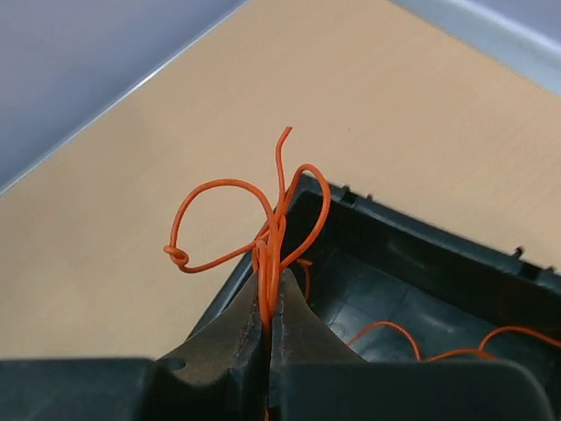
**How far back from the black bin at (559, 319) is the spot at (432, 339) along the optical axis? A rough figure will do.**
6 cm

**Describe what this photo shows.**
A dark gripper at the bottom of the view holds a tangled orange cord that sticks up in loops. Behind it, an open black container with more orange cord inside rests on a tan surface. Blue-grey areas border the surface in the upper corners.

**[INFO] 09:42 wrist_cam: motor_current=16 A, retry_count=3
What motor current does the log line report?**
16 A

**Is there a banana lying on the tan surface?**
No, there isn't.

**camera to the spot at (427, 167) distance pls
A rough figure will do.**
31 cm

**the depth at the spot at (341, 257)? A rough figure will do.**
29 cm

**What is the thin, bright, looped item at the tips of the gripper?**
It is a length of flexible orange cord or wire, bent into loops.

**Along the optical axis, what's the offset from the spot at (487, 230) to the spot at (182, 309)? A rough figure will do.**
4 cm

